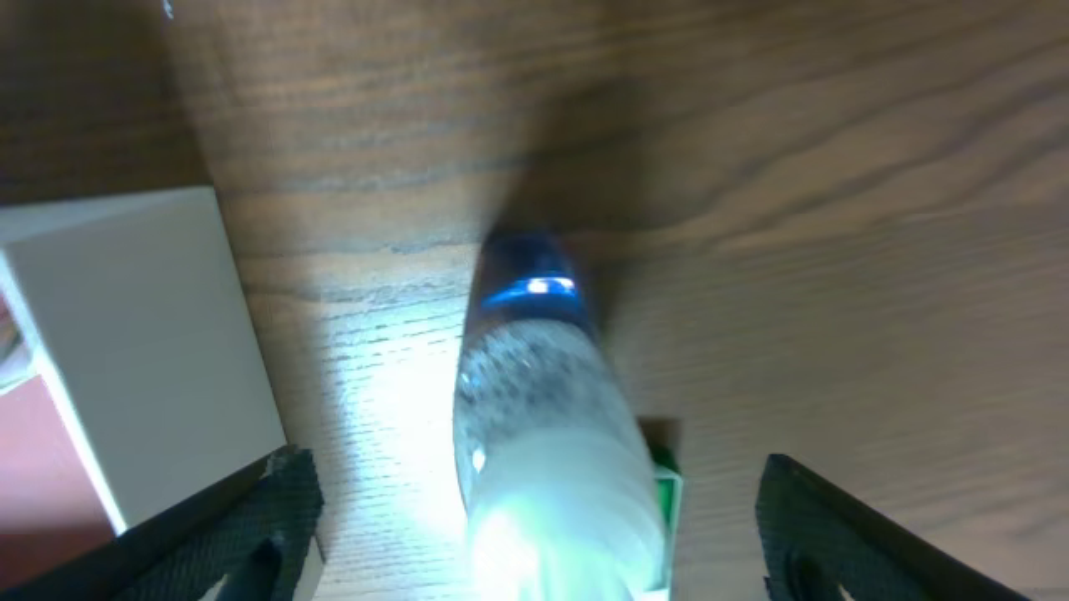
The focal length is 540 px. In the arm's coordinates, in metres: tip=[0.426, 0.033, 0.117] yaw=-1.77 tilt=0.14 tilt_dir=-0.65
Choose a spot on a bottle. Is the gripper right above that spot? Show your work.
Bottle: at (555, 466)
Where the gripper would land: (527, 486)
Gap right in the image ≈ 0.006 m
Gap up in the image ≈ 0.001 m
Image right, in the arm's axes = (cos(yaw), sin(yaw)) = (cos(-1.77), sin(-1.77)) = (-0.198, -0.980)
Image up, in the arm's axes = (-sin(yaw), cos(yaw)) = (0.980, -0.198)
Move = gap right * image right + gap up * image up = 0.006 * (-0.198, -0.980) + 0.001 * (0.980, -0.198) = (0.000, -0.006) m
Goal = tip + move = (0.426, 0.033) + (0.000, -0.006) = (0.426, 0.027) m
Distance to move = sqrt(0.000^2 + (-0.006)^2) = 0.006 m
Lined up (within 0.02 m)? 0.006 < 0.02, so yes
